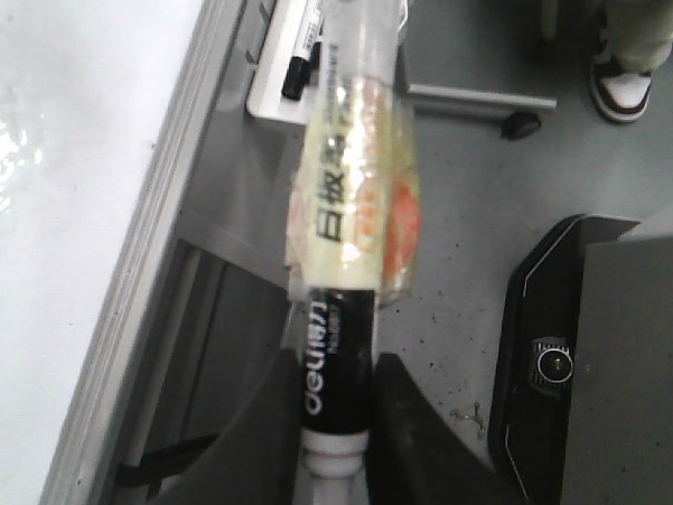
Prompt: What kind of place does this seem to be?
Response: Indoors, beside a white table or board

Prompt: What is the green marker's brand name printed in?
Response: The marker is white and black, not green; its brand name is in white lettering.

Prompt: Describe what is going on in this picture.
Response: A marker with printed Chinese characters is held up close to the camera, with dark gripper tips at the bottom of the view. Behind it is a blurry yellowish and orange-red item, and to the left is a white surface with a grey edge. The floor lies below, and part of a person's shoe shows at the upper right.

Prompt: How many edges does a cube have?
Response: Twelve

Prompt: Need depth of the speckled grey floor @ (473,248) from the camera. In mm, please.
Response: 1040

